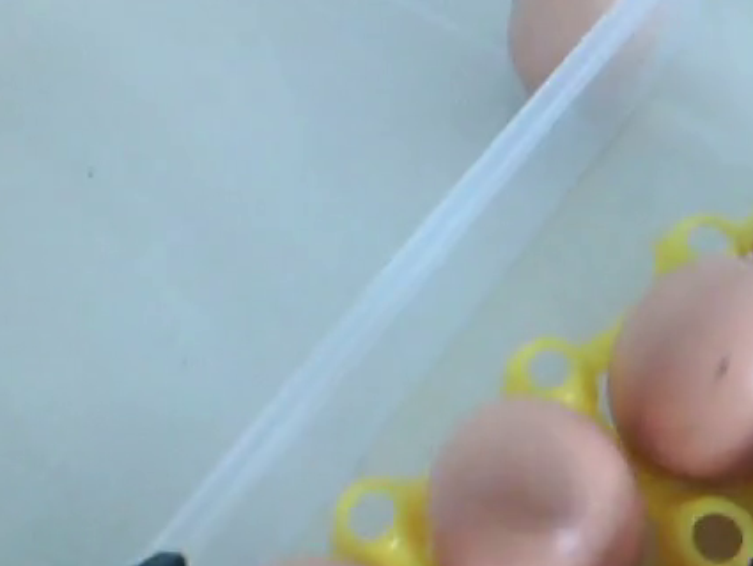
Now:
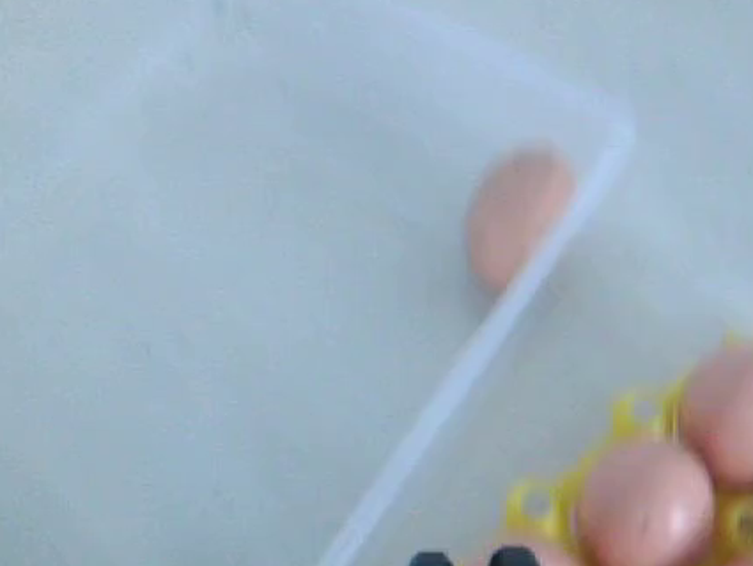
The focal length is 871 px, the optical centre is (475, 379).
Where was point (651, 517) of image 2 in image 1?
[728, 360]
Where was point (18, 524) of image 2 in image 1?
out of view
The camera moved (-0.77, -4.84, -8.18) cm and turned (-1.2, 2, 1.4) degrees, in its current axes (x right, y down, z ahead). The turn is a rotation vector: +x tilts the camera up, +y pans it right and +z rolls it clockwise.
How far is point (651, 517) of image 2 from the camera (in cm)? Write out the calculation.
Match in image 1: (728, 360)
Lens distortion: small
Corrected for the turn = (728, 360) rotated by (1.2, -2, -1.4) degrees = (695, 336)
Shift in y = 336 − 517 = -181 px
Pixels from centre = 336 − 379 = -43 px
Depth = (focal length × move down − pixels from centre × move ahead) ÷ shift = (871 × (-4.84) − (-43) × (-8.18)) ÷ (-181) = (-4215.64 − 351.74) ÷ (-181) = -4567.38 ÷ (-181) = 25.2 cm
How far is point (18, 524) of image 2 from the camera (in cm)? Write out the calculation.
Match in image 1: out of view, so can't triangulate
Estimated depth ≈ 31.8 cm
